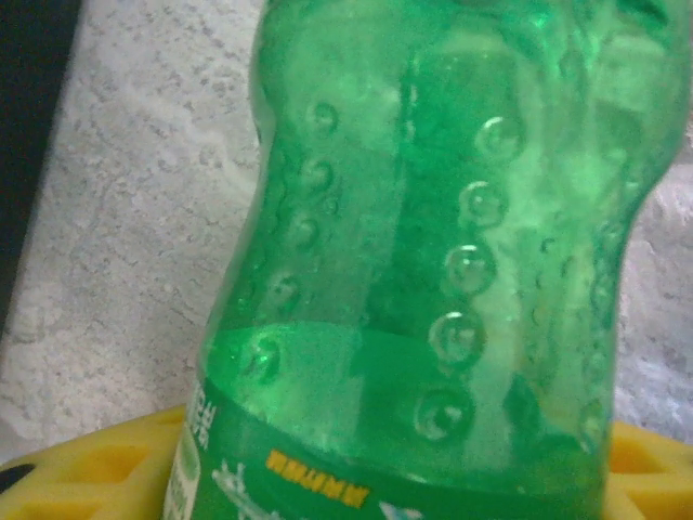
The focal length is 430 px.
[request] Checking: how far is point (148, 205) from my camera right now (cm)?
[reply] 9.5 centimetres
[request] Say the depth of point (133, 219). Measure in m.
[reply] 0.095 metres
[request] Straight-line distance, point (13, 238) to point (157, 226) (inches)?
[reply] 1.1 inches
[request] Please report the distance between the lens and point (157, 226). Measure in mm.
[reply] 96 millimetres
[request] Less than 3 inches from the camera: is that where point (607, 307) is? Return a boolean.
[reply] False
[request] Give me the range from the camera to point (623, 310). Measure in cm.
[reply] 10.4 centimetres
